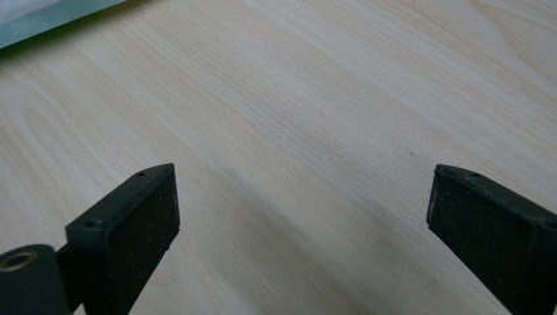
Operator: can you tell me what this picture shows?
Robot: two black gripper fingers are spread apart over a pale wood-grain surface, with the edge of a whitish, pale green-edged item in the top left corner.
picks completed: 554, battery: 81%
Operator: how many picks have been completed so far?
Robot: 554 picks
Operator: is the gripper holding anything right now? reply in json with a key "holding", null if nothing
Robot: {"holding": null}
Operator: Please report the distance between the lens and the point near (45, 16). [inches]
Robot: 5.8
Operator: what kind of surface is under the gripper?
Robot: a light wood-grain surface
